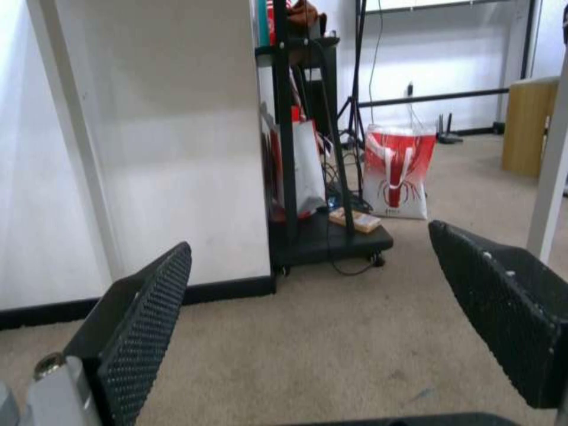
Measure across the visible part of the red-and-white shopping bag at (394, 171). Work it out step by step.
Real size ≈ 26.3 cm
Edge pixels: (364, 170), (426, 173)
Size in pixels = √((426 − 364)² + (173 − 170)²) = 62 px
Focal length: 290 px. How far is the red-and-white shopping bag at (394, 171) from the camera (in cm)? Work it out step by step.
Depth = focal length × real size ÷ size in pixels = 290 × 26.3 ÷ 62 = 123.0 cm
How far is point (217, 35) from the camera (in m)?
0.73
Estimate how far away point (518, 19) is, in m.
2.65
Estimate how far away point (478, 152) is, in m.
2.32
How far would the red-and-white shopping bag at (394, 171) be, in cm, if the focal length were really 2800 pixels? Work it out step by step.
Depth = focal length × real size ÷ size in pixels = 2800 × 26.3 ÷ 62 = 1187.7 cm
